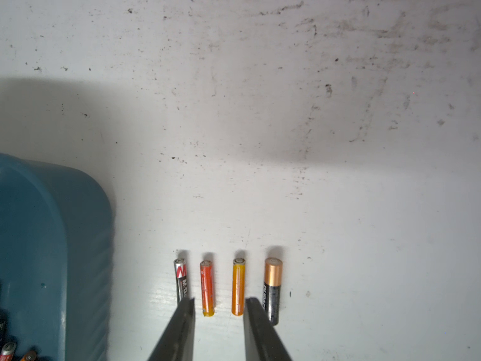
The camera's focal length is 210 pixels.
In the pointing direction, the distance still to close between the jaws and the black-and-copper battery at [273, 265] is 6.1 cm.
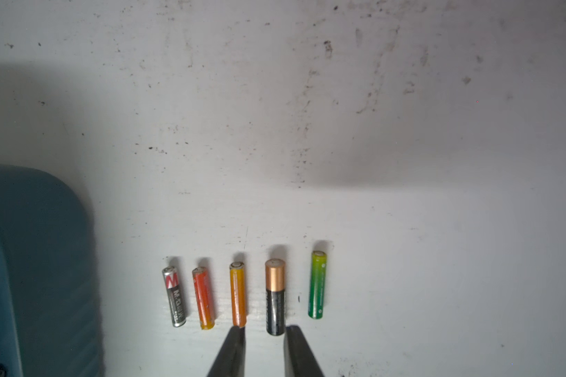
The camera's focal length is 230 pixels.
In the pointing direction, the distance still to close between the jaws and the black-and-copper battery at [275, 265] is 5.9 cm.
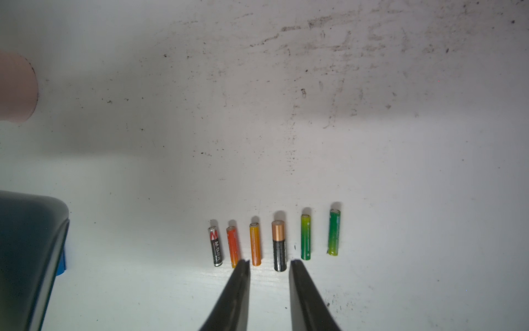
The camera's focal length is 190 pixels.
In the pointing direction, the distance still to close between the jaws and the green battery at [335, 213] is 8.3 cm.
